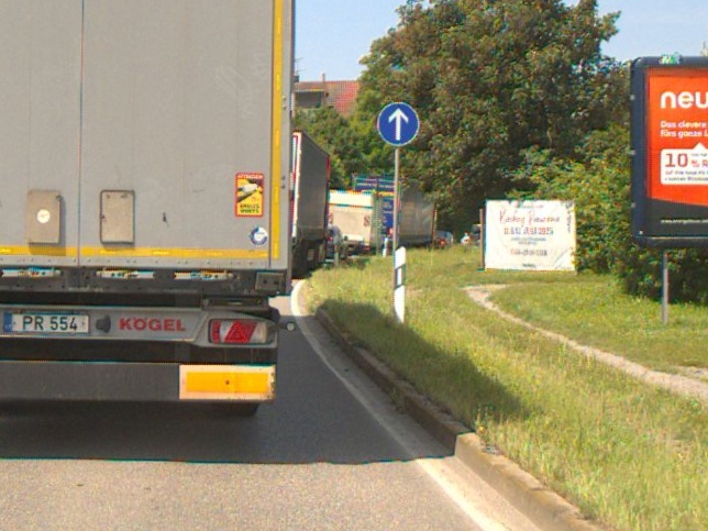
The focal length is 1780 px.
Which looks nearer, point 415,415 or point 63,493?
point 63,493

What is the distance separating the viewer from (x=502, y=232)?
48.3 m

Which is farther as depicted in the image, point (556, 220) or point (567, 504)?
point (556, 220)

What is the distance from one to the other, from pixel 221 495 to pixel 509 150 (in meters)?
42.4

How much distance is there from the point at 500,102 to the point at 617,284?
47.6 ft

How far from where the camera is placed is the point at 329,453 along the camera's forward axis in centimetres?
1104

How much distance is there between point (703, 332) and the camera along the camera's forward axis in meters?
26.7

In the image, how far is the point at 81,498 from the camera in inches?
367

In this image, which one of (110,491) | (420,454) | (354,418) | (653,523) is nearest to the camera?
(653,523)

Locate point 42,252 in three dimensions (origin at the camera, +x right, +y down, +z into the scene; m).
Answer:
(-1.84, -0.07, 10.41)

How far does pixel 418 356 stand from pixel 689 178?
41.9ft

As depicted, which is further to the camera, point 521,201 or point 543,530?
point 521,201

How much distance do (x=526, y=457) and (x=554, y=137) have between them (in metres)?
41.7

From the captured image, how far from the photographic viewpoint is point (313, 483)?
10.0m

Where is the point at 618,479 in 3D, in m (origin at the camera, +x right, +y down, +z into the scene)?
(1.25, 0.97, 8.72)

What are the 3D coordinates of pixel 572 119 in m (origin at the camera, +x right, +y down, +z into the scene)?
(6.09, -3.92, 50.86)

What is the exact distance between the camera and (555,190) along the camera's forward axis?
47.9 metres

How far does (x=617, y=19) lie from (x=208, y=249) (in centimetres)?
4346

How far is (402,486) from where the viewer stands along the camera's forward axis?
10.1m

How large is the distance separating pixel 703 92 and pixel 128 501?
816 inches

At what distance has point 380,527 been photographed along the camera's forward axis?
8.74m

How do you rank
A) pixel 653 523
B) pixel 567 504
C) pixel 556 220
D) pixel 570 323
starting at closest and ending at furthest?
1. pixel 653 523
2. pixel 567 504
3. pixel 570 323
4. pixel 556 220

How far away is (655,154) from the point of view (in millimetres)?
28426
